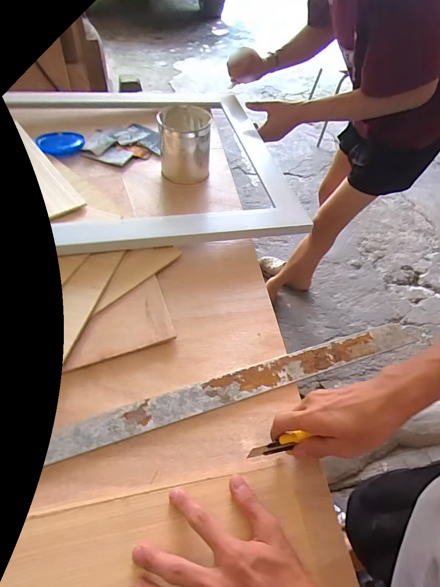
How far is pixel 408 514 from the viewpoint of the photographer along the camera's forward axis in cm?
45.6

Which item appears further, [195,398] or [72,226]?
[72,226]

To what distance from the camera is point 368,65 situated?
67.4 centimetres

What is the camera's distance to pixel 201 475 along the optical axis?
0.354 metres

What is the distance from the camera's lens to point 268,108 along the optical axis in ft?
2.607

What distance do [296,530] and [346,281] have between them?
1.435m

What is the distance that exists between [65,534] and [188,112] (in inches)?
26.90

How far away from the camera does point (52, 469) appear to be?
34.7 cm

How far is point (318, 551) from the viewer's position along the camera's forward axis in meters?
0.327

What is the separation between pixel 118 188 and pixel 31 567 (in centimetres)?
57.0

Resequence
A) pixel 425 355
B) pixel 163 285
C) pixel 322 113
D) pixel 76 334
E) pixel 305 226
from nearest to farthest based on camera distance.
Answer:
pixel 425 355 < pixel 76 334 < pixel 163 285 < pixel 305 226 < pixel 322 113

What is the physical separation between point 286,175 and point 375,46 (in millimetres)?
1535

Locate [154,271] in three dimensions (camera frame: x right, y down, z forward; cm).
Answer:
(-10.3, -3.5, 51.0)

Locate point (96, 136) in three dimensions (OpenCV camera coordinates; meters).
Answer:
(-0.279, -0.353, 0.732)

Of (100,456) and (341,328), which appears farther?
(341,328)

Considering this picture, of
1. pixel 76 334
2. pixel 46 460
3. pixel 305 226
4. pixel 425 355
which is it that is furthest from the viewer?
pixel 305 226

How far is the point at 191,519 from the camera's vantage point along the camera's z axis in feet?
1.017

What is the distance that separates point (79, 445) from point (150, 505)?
10.1cm

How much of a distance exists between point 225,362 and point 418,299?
59.21 inches

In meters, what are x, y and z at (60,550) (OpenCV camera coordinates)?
(-0.148, 0.238, 0.302)

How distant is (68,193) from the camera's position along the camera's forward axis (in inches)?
23.32

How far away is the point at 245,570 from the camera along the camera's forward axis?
27.9 cm
